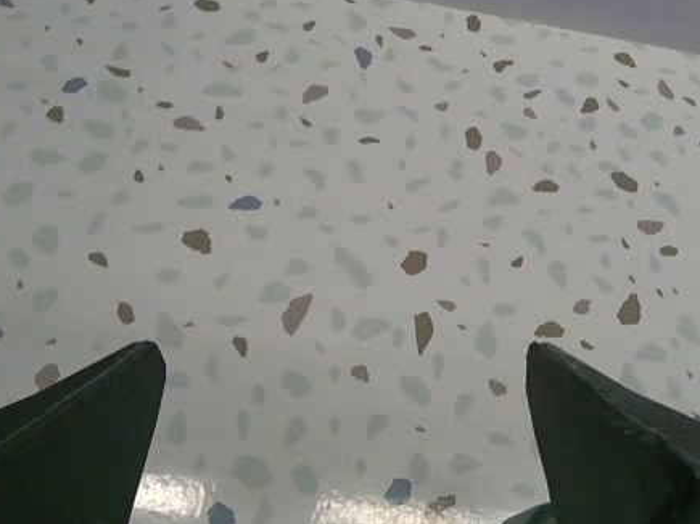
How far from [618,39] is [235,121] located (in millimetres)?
327

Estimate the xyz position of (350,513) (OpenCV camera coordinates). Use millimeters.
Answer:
(0, 125, 314)

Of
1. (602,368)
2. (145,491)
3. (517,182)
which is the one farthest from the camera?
(517,182)

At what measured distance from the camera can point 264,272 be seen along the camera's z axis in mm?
371

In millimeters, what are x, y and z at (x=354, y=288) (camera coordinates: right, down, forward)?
(3, 16, 373)

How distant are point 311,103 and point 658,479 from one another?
0.388 meters

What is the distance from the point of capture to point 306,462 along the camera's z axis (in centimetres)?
32.3

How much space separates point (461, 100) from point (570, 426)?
14.71 inches

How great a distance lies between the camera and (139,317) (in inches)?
13.74

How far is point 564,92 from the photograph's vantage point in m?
0.471

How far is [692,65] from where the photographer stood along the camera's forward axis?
505mm

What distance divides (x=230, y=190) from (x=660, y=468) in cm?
34.3

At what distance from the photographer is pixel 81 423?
0.357 ft

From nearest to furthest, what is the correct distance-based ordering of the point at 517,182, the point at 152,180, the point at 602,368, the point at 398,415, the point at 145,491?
the point at 145,491 < the point at 398,415 < the point at 602,368 < the point at 152,180 < the point at 517,182

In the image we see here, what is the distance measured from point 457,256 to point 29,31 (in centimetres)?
33.0

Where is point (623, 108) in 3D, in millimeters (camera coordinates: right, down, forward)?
(211, -119, 471)

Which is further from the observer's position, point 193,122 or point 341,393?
point 193,122

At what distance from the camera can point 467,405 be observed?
1.139 ft

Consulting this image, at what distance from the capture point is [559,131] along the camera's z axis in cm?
45.2

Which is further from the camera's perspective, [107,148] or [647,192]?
[647,192]

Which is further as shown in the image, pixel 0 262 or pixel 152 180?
pixel 152 180

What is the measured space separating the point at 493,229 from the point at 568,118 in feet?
0.408

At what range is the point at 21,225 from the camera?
36.7 centimetres
